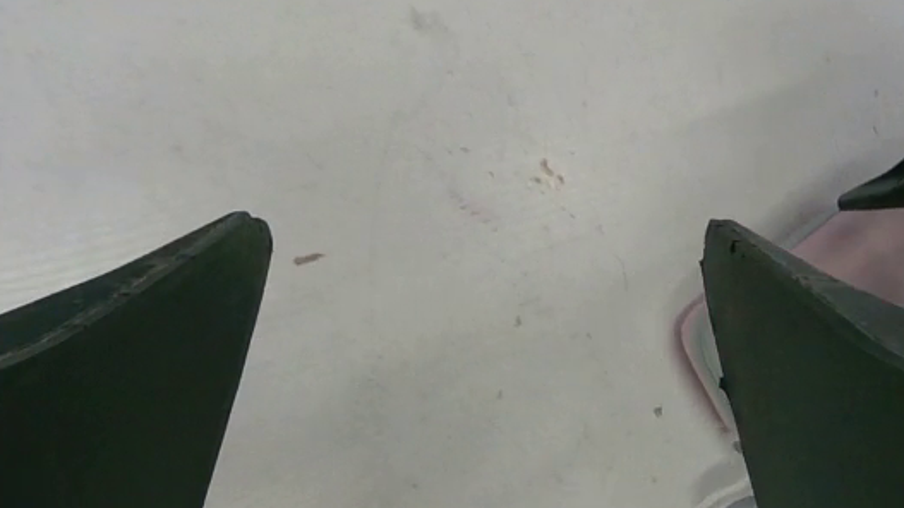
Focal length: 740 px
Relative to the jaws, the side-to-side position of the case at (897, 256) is 0.240 m to the right.
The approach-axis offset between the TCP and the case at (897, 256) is 0.154 m.
